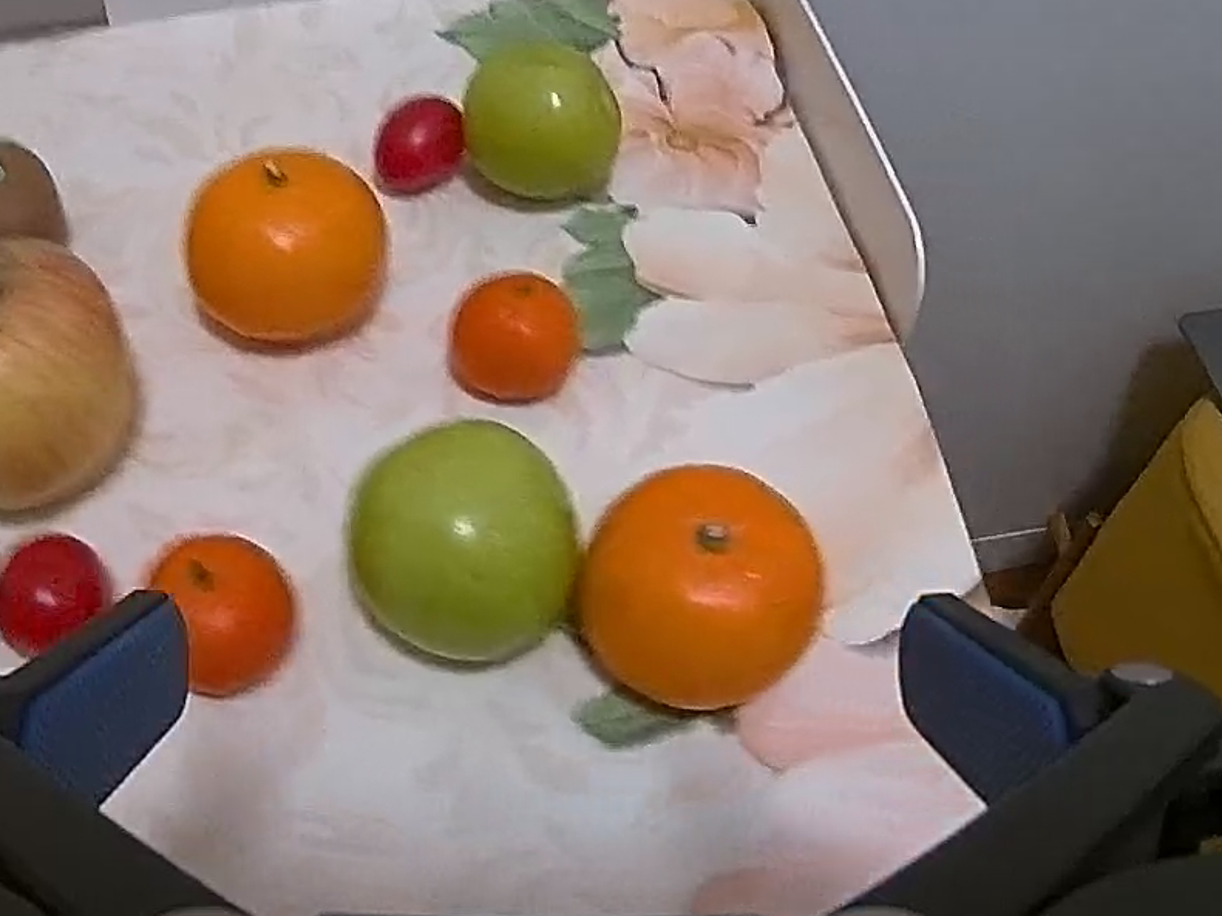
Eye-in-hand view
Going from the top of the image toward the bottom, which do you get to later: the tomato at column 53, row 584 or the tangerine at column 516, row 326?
the tomato

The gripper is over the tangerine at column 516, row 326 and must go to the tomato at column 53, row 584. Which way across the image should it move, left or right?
left

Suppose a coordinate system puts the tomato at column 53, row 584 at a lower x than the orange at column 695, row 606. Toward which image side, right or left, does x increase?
right

